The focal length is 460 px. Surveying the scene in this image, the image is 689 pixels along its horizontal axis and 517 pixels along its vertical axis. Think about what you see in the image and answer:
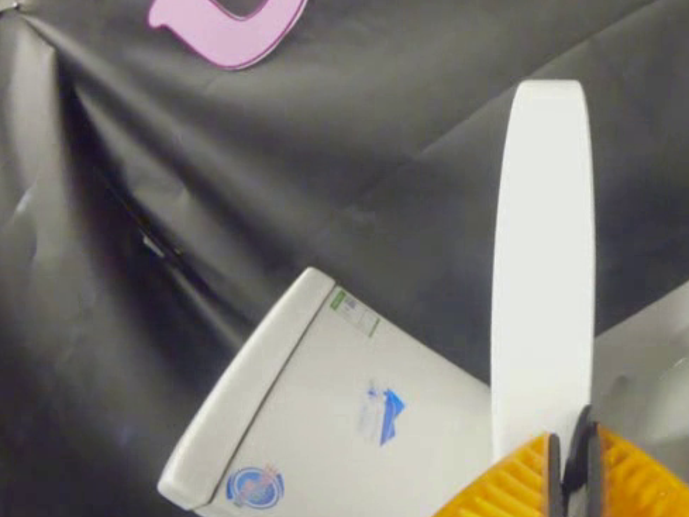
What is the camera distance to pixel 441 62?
60.7cm

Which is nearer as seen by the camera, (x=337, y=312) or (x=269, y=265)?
(x=337, y=312)

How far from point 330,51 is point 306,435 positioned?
0.601 metres

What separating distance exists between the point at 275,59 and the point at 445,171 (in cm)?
36.6

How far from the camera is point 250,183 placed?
0.822m

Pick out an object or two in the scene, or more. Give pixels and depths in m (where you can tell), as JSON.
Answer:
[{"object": "lid", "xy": [541, 259]}, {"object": "tank", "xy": [316, 414], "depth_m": 0.408}]

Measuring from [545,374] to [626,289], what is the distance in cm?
67.3

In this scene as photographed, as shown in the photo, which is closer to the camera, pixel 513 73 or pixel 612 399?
pixel 612 399

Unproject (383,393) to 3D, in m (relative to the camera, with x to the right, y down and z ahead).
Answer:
(0.033, 0.160, 0.470)

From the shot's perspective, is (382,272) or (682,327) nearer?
(682,327)

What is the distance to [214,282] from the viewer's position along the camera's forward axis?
0.789 m

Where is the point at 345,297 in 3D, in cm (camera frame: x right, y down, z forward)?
(0.1, 5.3, 55.7)

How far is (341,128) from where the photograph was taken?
0.718 meters

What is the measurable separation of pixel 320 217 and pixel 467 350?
0.390 m

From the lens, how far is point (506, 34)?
21.66 inches

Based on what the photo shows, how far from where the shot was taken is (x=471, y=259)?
74.0cm

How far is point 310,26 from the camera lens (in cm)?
66.0

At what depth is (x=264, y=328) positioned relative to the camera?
1.479 feet
